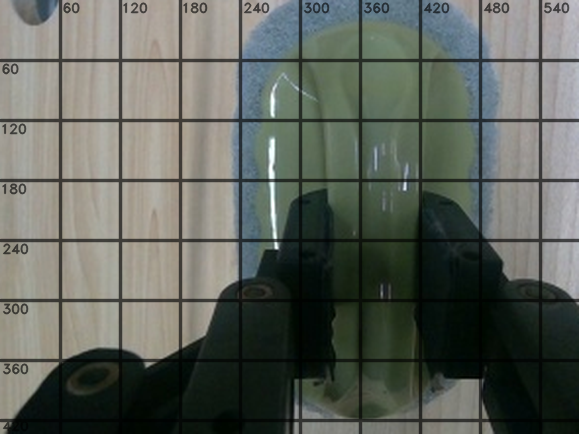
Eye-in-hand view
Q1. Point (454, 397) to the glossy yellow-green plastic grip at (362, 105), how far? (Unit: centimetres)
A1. Around 15.8 cm

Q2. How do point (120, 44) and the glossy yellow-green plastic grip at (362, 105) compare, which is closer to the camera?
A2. The glossy yellow-green plastic grip at (362, 105)

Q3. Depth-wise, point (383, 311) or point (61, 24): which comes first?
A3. Point (383, 311)

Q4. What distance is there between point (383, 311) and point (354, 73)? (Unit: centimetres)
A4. Around 5.4 cm

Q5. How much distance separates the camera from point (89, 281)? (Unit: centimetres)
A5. Around 29.3 cm

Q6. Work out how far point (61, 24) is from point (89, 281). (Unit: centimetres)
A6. Around 16.6 cm

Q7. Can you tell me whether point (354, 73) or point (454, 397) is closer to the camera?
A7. Point (354, 73)

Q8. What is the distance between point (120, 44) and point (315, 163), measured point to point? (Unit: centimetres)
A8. Around 20.5 cm

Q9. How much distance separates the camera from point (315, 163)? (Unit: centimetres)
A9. Around 11.2 cm

